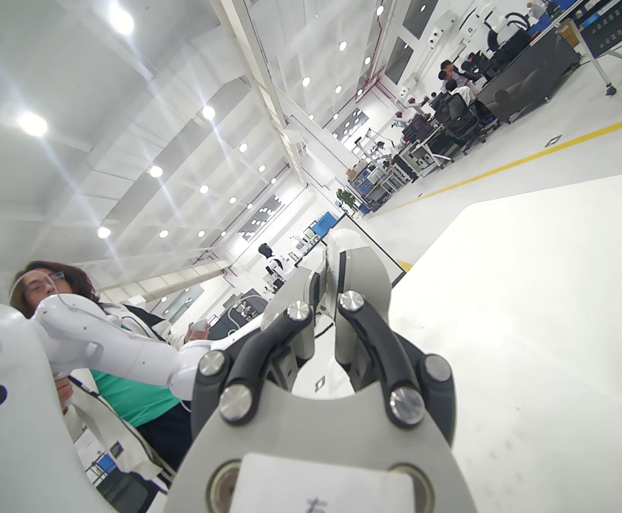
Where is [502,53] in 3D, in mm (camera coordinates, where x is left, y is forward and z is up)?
(-2416, 2740, 2480)

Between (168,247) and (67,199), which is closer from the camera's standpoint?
(67,199)

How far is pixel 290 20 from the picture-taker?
3.488 metres

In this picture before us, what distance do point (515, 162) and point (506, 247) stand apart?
2.588m

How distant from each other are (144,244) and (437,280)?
19.083ft

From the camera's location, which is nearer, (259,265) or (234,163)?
(234,163)

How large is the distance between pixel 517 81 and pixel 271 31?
355.2 centimetres

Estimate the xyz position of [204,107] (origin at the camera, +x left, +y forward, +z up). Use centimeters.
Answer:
(183.9, 371.1, 230.5)

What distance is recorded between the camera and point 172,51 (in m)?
2.675

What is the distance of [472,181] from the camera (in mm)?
2824

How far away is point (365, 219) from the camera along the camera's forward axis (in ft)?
21.165

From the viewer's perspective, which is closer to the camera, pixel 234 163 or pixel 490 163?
pixel 490 163

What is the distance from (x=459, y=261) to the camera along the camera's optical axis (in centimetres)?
47.6

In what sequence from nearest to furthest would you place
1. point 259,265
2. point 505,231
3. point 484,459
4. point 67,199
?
point 484,459
point 505,231
point 67,199
point 259,265

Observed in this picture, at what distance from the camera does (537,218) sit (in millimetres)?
369

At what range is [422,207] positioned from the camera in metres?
3.690

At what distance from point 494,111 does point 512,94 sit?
1.142ft

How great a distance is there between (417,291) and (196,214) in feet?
19.629

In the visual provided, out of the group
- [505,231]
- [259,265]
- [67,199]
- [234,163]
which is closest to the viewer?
[505,231]

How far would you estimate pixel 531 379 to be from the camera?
0.211m

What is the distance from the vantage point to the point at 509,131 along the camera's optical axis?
303.6 centimetres

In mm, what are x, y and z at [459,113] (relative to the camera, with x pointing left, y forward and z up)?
(-2410, 3735, 2201)

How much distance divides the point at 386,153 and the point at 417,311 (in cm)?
678.0
